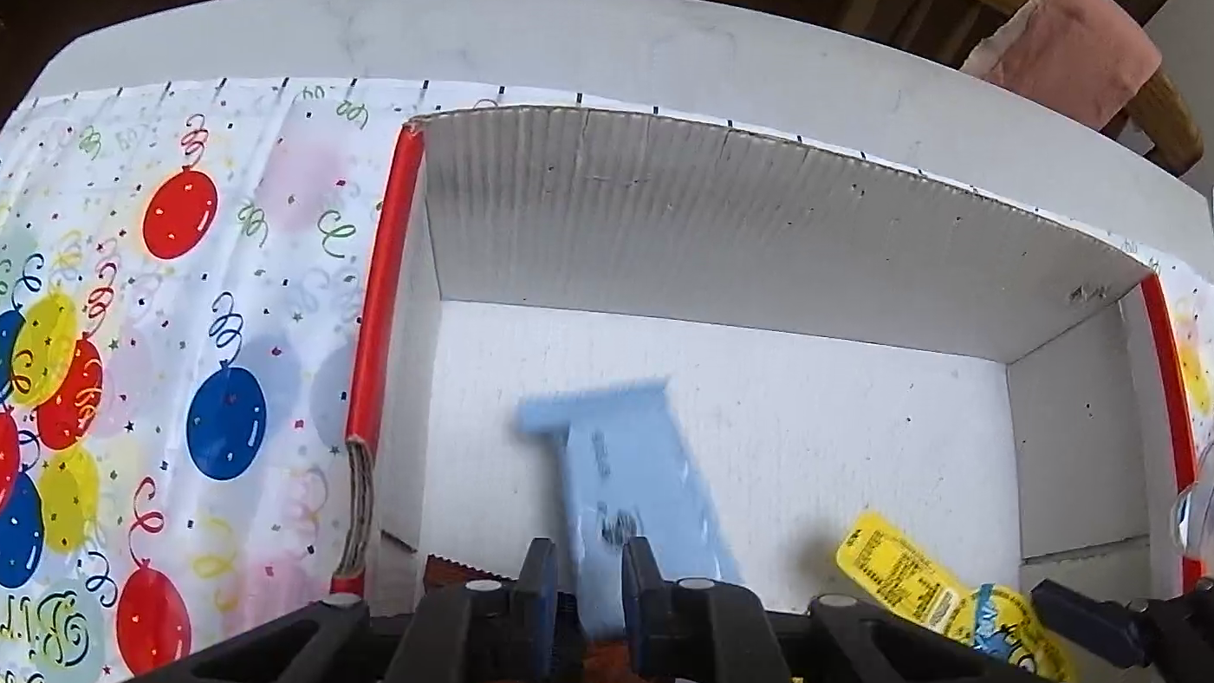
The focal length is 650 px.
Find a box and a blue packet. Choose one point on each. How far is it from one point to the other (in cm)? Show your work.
Box: at (769, 230), depth ≈ 20.3 cm
Blue packet: at (631, 482), depth ≈ 22.4 cm
Offset in the image plane ≈ 9.5 cm
Depth offset = 22.4 - 20.3 = 2.1 cm
Straight-line distance = √(offset in the image plane² + depth offset²) = √(9.5² + 2.1²) = 9.7 cm
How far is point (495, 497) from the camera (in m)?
0.236
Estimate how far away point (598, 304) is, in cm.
25.5
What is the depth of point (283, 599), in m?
0.214
